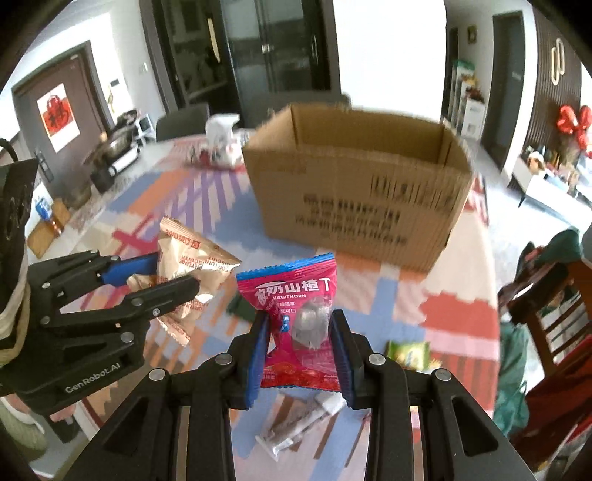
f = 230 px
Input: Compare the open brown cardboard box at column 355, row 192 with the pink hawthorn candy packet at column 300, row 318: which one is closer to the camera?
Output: the pink hawthorn candy packet
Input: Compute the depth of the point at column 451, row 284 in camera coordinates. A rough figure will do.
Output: about 0.24 metres
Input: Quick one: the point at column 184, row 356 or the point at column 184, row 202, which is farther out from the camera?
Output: the point at column 184, row 202
